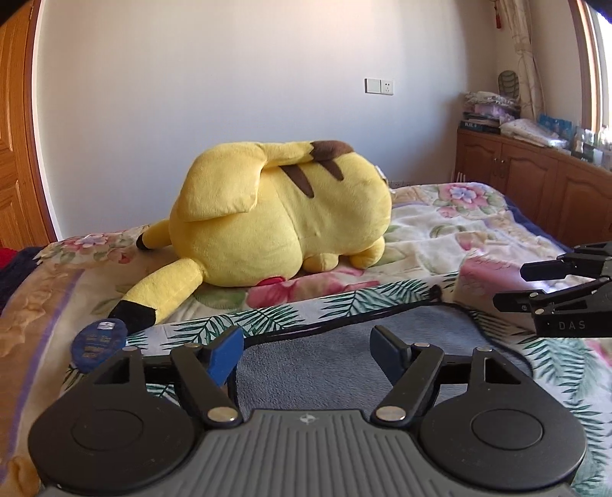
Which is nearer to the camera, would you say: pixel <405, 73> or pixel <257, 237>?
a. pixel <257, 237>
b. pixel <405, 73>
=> a
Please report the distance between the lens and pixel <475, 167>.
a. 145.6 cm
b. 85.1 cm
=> a
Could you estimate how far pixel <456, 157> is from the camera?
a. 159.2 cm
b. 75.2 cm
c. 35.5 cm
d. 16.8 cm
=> a
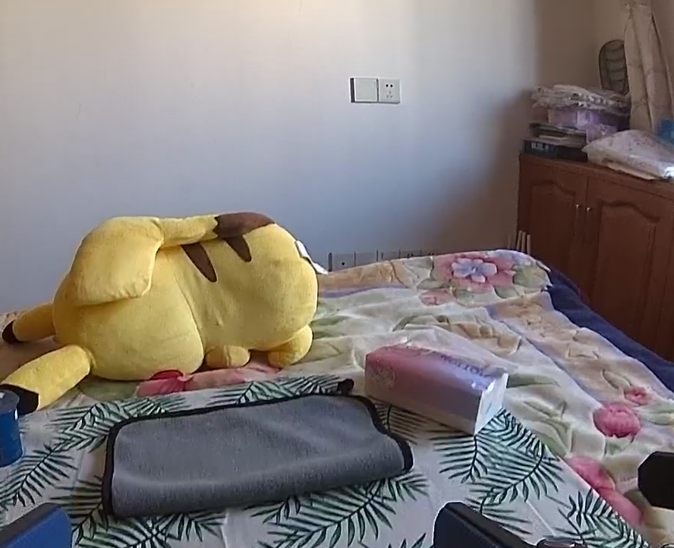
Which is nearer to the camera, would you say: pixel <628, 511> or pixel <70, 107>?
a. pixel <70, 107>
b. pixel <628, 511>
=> b
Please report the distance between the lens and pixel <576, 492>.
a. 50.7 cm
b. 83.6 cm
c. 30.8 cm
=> a
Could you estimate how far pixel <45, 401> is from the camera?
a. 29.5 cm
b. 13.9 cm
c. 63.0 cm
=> c
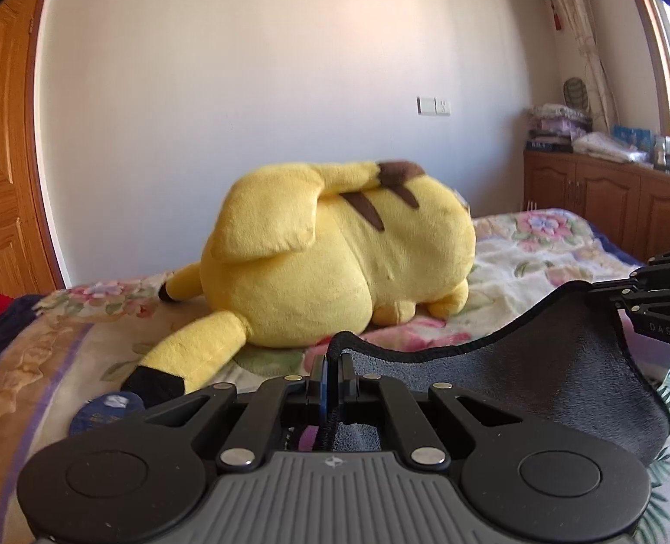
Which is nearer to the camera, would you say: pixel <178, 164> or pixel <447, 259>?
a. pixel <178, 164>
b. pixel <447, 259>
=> b
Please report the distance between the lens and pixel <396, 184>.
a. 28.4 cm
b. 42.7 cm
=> b
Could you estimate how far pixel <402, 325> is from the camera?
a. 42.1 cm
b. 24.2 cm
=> a
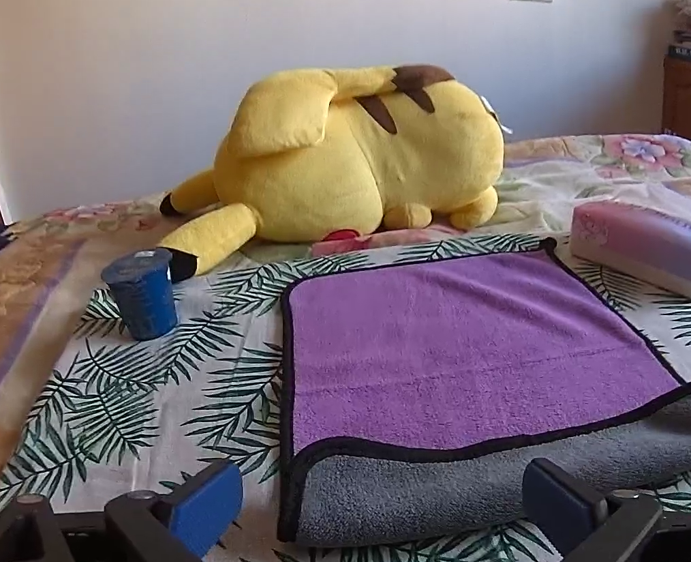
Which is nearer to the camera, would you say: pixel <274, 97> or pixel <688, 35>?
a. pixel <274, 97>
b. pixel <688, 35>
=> a
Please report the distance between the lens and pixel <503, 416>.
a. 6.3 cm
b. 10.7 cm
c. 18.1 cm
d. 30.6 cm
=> d
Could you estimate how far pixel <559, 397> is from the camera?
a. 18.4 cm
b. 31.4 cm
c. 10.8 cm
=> b
